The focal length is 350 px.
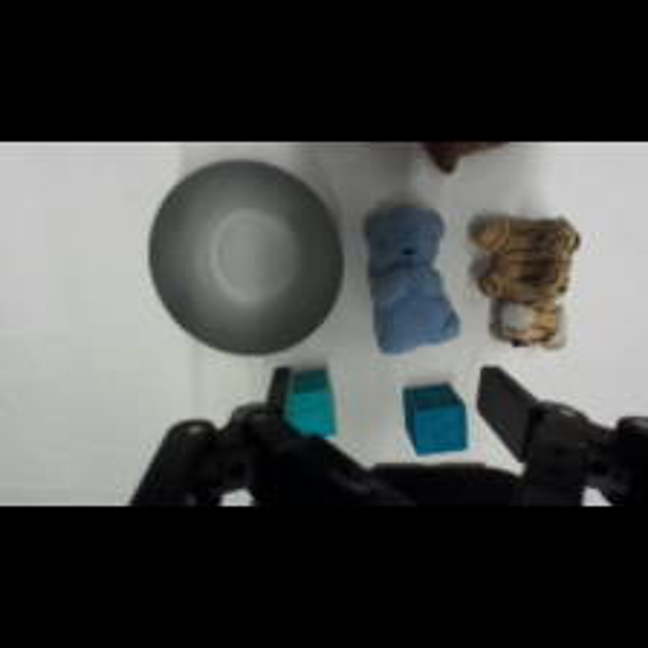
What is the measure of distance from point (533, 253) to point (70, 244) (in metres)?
0.46

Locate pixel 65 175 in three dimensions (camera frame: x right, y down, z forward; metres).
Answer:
(-0.255, -0.151, 0.343)

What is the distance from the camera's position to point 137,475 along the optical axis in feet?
1.45

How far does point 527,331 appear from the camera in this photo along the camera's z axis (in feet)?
1.14

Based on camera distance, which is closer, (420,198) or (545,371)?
(420,198)

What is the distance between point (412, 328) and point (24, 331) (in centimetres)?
42.0

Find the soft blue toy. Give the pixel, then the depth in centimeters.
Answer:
[409,279], 31.0 centimeters

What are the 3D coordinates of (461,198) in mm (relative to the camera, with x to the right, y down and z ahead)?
(138, -132, 354)

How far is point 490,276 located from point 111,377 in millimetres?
424

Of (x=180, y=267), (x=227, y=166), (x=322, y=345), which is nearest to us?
(x=227, y=166)

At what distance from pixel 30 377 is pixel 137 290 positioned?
6.72 inches

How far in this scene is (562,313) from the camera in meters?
0.35

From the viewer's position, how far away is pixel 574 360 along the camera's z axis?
40.5 cm

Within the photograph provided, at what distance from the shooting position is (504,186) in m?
0.35

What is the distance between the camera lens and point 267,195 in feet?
1.09

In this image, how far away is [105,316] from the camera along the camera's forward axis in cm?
38.3

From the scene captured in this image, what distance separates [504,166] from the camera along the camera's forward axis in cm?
34.6

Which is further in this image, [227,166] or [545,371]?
[545,371]

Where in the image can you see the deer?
(444, 154)
